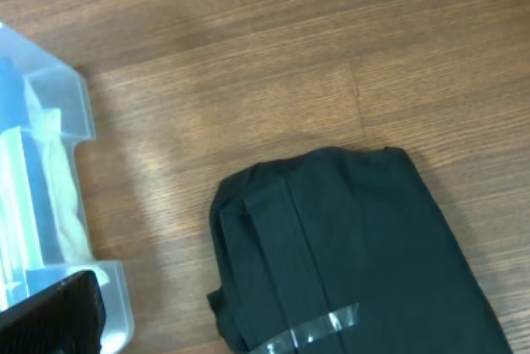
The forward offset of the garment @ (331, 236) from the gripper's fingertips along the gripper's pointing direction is 0.182 meters.
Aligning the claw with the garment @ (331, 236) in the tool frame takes 0.002 meters to the left and 0.126 meters down.
